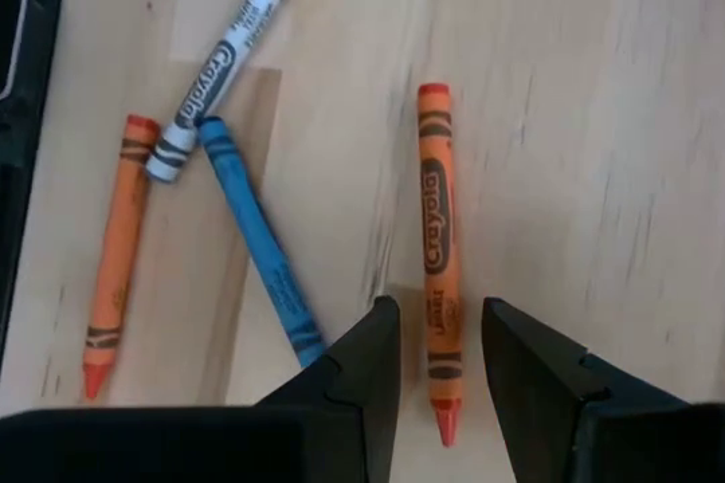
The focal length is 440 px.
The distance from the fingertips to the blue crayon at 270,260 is 5.2 cm.
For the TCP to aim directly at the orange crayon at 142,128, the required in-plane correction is 9.4 cm left and 4.1 cm up.
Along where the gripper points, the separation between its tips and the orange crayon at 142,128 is 4.4 cm.
